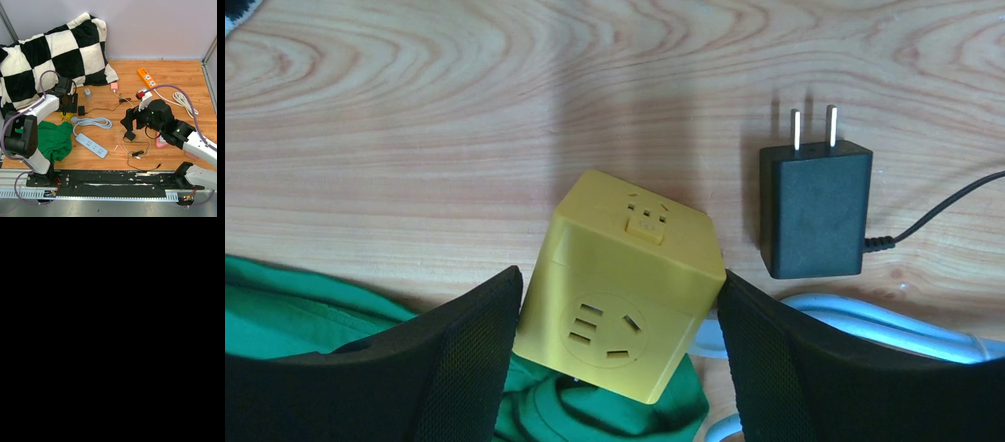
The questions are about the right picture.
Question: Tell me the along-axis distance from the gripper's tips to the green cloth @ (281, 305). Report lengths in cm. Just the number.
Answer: 1.8

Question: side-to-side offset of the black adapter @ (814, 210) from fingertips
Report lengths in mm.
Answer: 71 to the right

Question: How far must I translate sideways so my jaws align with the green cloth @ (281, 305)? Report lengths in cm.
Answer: 18.4 to the left

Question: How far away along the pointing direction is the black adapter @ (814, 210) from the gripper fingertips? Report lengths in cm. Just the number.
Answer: 1.7

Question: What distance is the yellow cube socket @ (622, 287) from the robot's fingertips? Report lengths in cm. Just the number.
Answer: 2.5

